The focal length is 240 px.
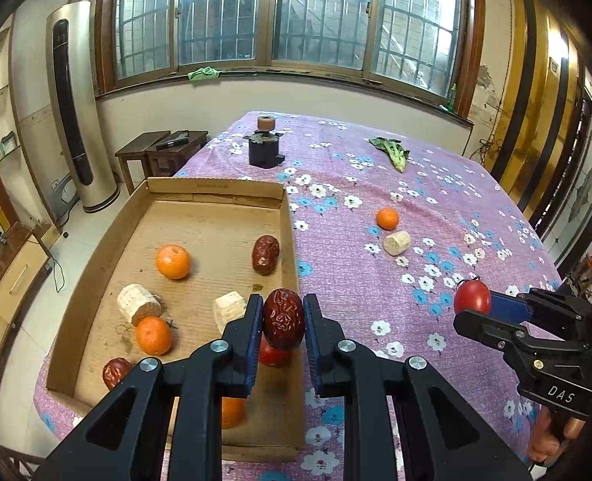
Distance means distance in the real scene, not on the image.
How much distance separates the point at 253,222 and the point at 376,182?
260 mm

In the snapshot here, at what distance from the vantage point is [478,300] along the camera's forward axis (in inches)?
4.52

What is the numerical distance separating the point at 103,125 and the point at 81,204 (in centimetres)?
72.5

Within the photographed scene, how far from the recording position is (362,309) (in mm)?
228

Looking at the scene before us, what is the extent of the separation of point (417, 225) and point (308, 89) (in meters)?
1.17

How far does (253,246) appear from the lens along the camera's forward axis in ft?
0.89

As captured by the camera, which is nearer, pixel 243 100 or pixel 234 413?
pixel 234 413

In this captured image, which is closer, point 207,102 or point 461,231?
point 461,231

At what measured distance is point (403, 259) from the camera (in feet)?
0.94

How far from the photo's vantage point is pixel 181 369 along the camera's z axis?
0.07 meters

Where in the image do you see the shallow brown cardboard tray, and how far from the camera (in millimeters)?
(217,218), 293 millimeters

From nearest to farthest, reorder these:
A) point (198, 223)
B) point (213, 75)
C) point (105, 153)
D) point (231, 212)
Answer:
point (198, 223), point (231, 212), point (213, 75), point (105, 153)

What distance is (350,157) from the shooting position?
1.641 ft

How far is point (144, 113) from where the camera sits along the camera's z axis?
1.24 m

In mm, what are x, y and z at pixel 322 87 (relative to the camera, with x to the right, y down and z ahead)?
(163, -866, 1132)

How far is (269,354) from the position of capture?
0.16m

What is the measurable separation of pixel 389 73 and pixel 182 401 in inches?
68.23

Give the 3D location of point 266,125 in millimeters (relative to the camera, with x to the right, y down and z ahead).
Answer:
(-50, -205, 381)
